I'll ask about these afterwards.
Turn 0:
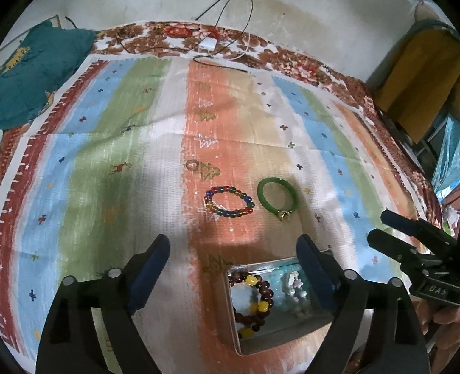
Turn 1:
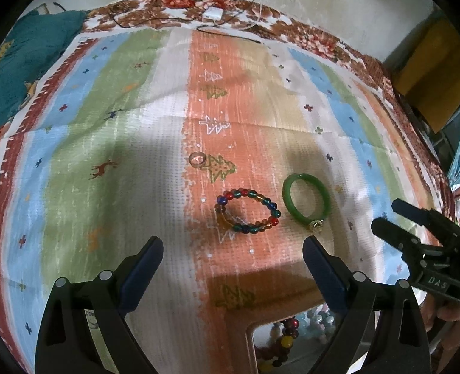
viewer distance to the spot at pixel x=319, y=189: 24.5 cm
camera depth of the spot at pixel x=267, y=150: 24.8 cm
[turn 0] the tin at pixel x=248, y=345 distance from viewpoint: 15.2 cm
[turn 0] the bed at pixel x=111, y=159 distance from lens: 24.7 cm
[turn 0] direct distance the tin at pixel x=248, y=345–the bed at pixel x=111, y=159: 32.5 cm
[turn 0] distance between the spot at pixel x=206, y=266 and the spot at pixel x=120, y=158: 21.0 cm
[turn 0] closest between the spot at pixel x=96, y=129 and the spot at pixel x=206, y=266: the spot at pixel x=206, y=266
